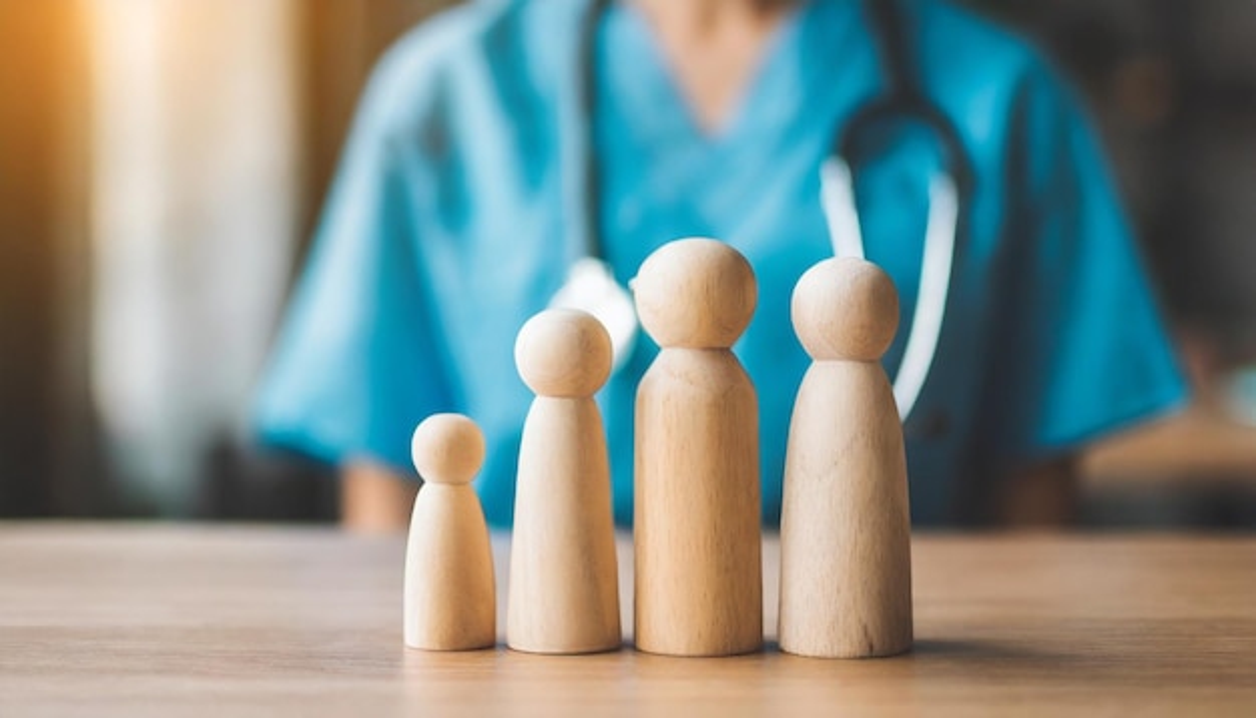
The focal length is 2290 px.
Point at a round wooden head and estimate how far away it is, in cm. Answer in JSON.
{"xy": [695, 293], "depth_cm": 50.2}
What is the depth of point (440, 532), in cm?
52.0
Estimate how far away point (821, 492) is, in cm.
50.7
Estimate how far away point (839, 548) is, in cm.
50.5
